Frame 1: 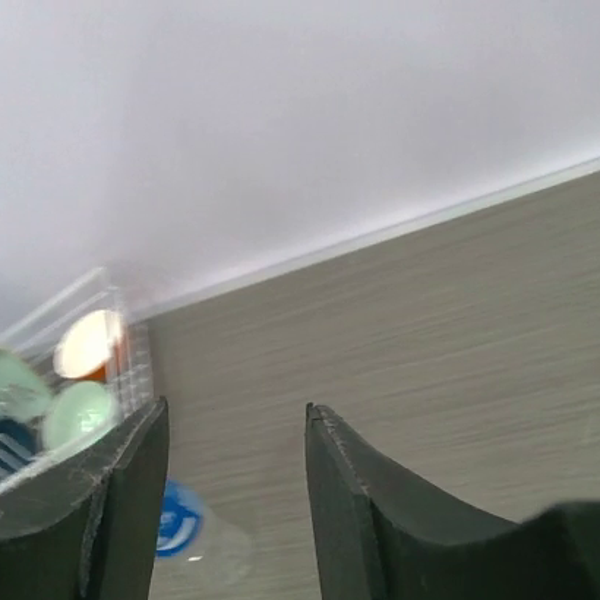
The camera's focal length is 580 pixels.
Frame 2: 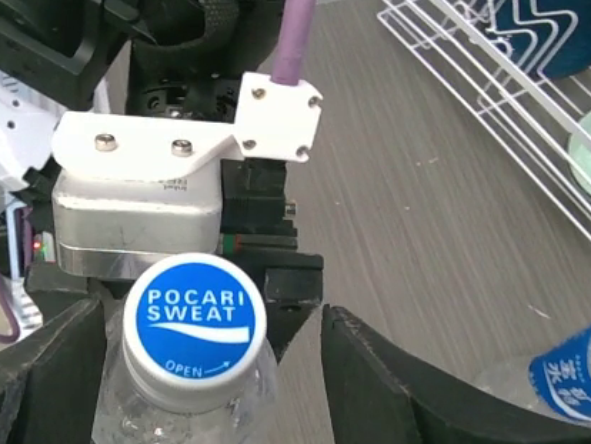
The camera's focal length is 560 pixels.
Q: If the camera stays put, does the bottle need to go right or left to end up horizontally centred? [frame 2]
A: right
